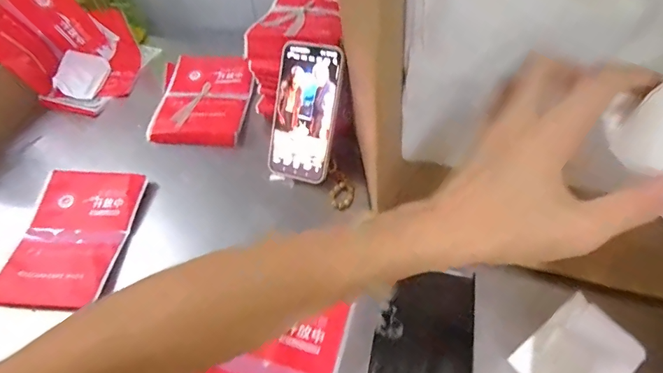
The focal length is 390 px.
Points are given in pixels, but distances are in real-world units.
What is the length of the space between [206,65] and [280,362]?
436mm

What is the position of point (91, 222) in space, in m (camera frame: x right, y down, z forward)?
(-0.275, 0.042, 0.448)

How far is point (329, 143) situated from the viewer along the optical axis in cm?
44.7

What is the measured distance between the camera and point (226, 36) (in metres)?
0.715

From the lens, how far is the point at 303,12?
500mm

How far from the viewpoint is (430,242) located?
22.7 cm

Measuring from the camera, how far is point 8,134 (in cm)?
56.8

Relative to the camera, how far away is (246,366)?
34.9 cm

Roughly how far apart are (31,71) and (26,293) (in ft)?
1.082

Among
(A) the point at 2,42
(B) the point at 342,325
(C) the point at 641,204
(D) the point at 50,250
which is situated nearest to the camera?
(C) the point at 641,204

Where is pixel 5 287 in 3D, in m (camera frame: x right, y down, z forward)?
(-0.341, 0.105, 0.409)

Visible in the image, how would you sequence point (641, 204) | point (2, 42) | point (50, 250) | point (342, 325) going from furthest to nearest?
point (2, 42) → point (50, 250) → point (342, 325) → point (641, 204)

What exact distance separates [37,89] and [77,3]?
143mm

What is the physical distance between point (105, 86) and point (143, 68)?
2.40 inches

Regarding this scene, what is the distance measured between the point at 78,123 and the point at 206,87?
7.52 inches

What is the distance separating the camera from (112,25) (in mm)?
686

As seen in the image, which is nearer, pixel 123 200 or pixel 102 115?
pixel 123 200

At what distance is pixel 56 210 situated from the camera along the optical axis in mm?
459

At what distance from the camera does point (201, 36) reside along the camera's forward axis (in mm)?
686

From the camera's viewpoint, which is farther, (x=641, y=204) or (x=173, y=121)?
(x=173, y=121)

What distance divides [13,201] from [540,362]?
62.6 cm

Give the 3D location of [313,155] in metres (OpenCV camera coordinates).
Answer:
(-0.021, -0.037, 0.457)
